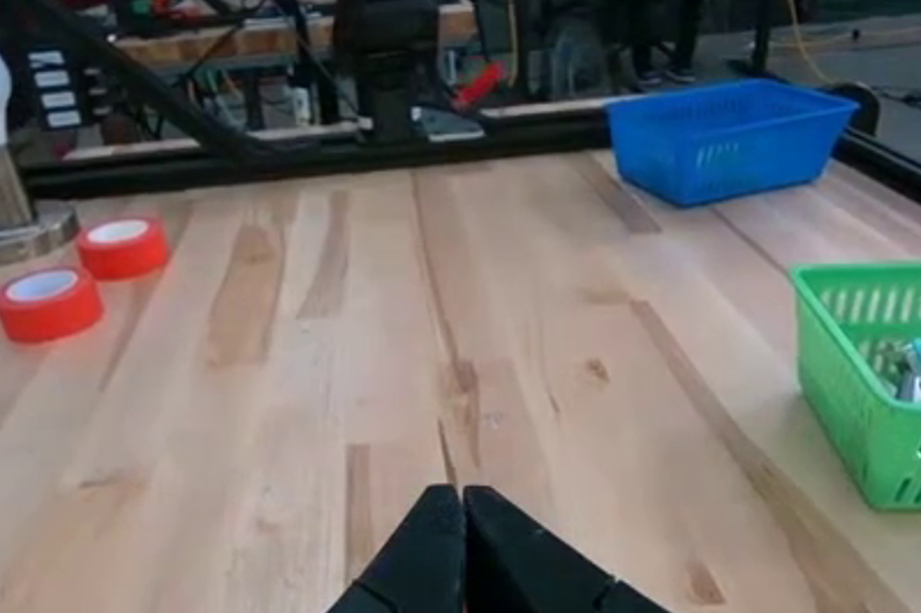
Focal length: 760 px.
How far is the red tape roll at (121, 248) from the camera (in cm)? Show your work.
Actual span ≈ 5.6 cm
Edges: (82, 257), (164, 240)
Apparent span = sqrt((164 - 82)^2 + (257 - 240)^2) = 84 px
Depth = focal length * actual span / apparent span = 760 * 5.6 / 84 = 50.7 cm
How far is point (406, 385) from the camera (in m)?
0.382
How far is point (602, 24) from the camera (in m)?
3.461
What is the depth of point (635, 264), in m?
0.476
